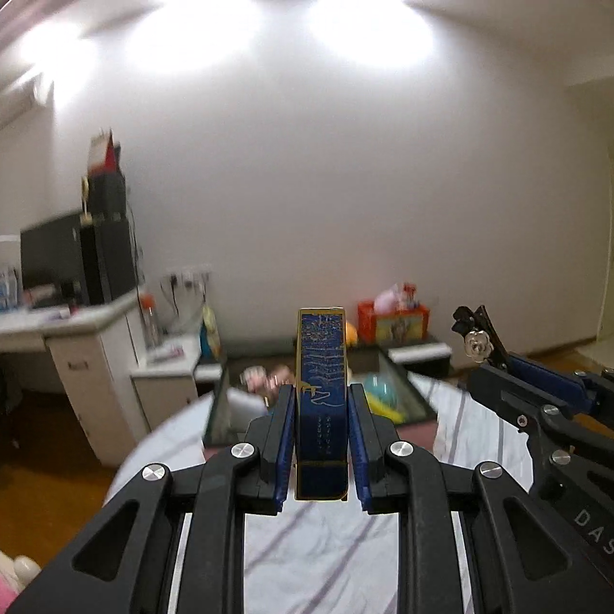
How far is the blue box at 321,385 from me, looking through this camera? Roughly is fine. 0.11 m
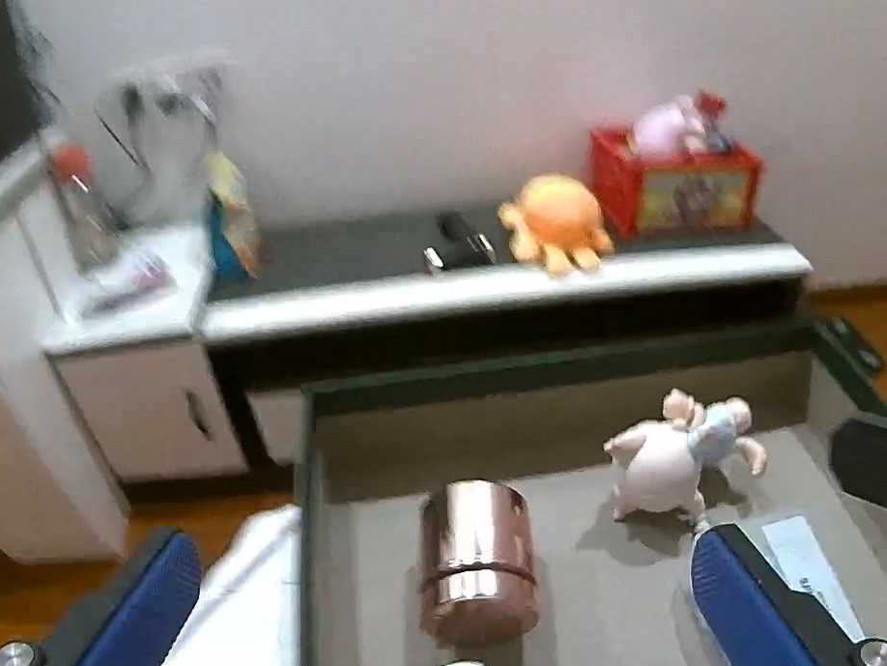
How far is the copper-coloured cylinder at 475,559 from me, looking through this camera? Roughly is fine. 0.21 m
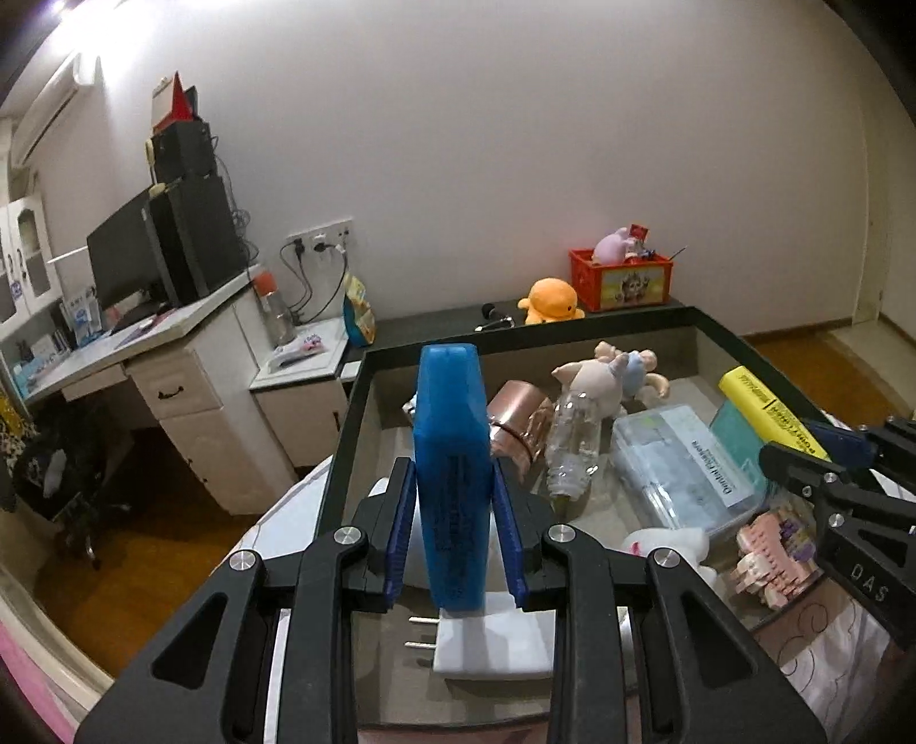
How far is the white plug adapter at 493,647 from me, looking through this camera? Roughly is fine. 0.10 m
